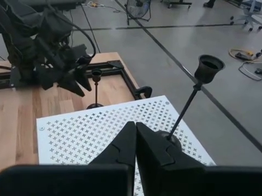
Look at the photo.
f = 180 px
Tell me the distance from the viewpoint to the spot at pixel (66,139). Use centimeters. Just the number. 34.0
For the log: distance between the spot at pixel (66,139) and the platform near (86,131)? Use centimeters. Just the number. 4.3
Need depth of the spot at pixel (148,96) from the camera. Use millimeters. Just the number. 702
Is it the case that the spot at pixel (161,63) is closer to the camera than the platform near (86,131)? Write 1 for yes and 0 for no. 0
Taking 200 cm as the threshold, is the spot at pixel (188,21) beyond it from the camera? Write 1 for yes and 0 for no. 1
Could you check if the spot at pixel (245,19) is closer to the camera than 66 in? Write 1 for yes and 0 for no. 0
